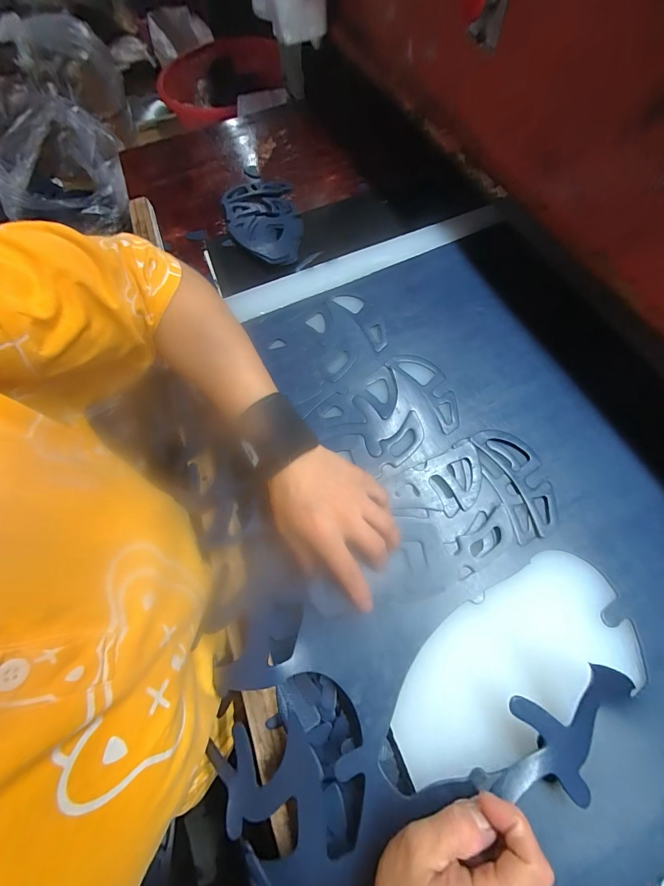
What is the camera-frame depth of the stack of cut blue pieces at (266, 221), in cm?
55.0
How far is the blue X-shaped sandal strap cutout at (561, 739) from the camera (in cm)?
23.1
